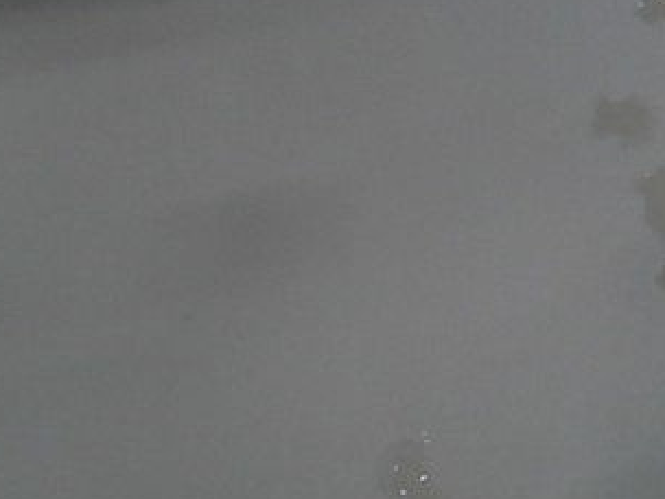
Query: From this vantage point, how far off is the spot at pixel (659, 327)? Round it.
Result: I'd estimate 0.33 m.
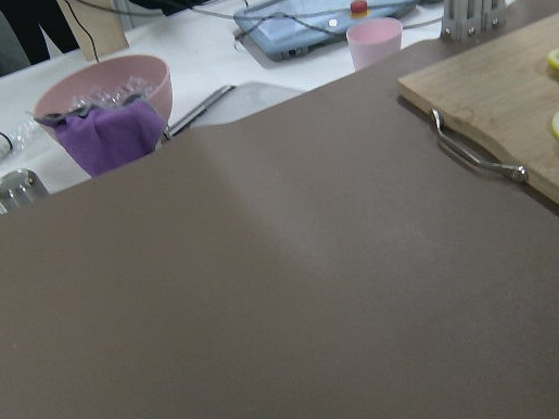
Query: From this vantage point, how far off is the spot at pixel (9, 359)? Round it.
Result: I'd estimate 0.37 m.
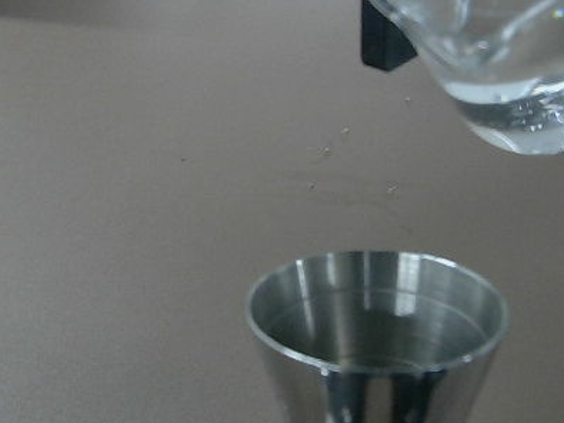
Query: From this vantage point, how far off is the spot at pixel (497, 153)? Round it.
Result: I'd estimate 0.43 m.
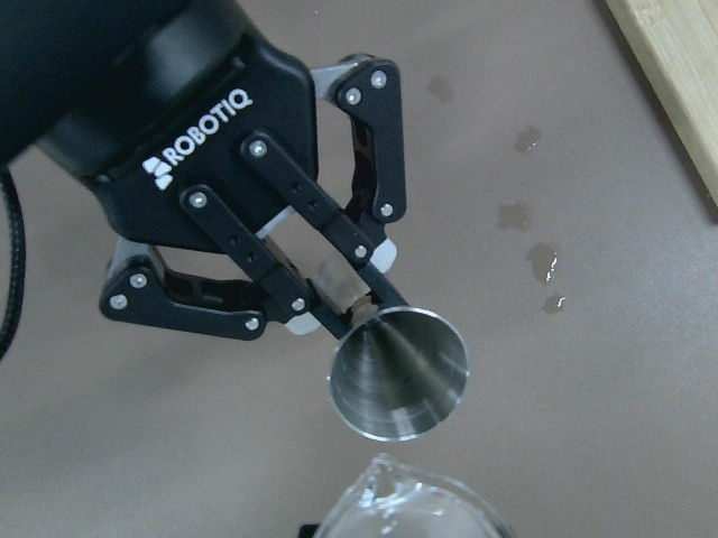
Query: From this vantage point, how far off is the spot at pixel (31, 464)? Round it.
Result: I'd estimate 0.35 m.
